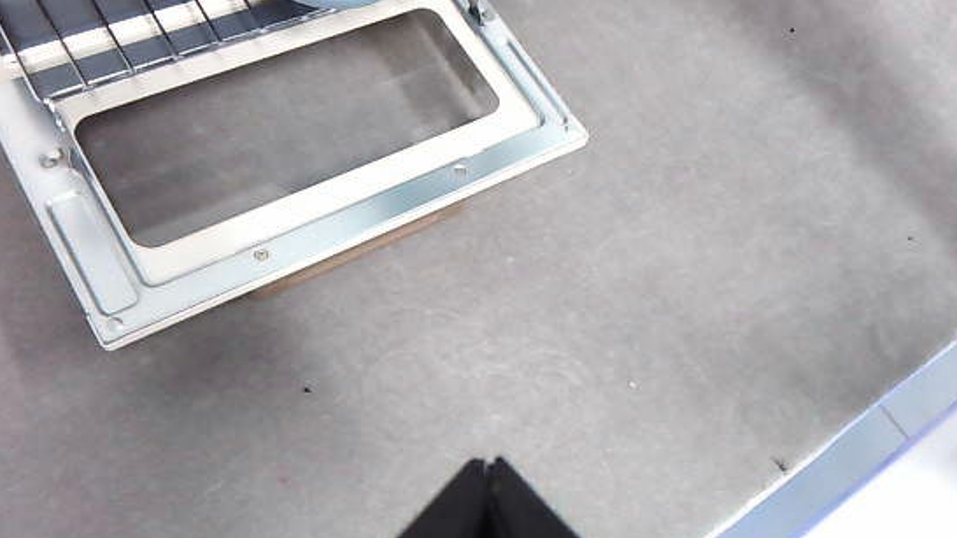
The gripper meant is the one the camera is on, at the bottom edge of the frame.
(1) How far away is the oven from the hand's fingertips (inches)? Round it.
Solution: 16in.
